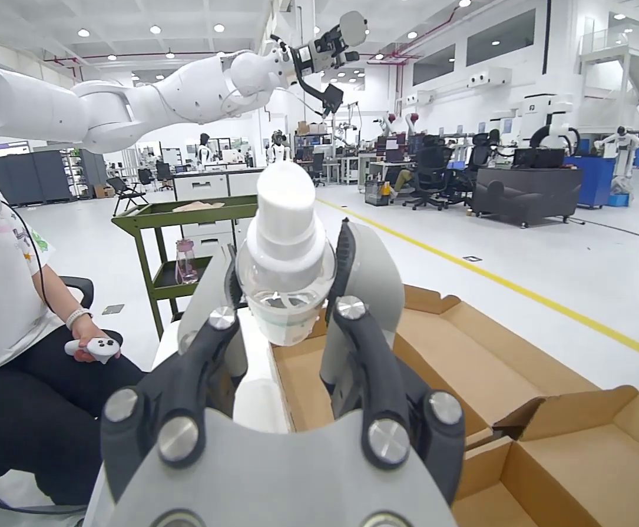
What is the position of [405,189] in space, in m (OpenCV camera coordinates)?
(1.355, -1.188, 4.544)

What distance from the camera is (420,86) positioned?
5.900 meters

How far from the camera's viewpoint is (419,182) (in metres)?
4.140

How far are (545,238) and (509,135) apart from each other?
5.981ft

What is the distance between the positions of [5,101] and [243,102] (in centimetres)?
38.8

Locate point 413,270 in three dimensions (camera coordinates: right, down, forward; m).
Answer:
(0.702, 0.053, 2.197)

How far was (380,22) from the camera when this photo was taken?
207.24 inches

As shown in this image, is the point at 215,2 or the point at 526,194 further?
the point at 215,2

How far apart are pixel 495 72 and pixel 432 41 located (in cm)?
172.1

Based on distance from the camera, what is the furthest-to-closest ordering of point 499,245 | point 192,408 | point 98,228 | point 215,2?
point 215,2 → point 98,228 → point 499,245 → point 192,408

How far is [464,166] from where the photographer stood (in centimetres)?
420.3

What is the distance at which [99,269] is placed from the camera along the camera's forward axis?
251.4 cm

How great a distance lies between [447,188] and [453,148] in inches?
21.97

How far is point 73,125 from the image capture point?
0.450m

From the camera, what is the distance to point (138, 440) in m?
0.060

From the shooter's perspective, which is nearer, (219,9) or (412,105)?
(219,9)

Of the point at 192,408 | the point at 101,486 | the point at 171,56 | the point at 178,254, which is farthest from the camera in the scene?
the point at 171,56

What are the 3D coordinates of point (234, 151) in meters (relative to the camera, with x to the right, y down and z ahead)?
(-1.672, -2.174, 5.250)

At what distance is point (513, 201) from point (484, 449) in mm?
3449

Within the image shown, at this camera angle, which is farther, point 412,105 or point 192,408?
point 412,105

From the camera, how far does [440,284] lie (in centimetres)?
199.0

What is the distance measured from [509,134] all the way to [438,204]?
4.187 feet

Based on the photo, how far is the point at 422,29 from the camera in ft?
18.147
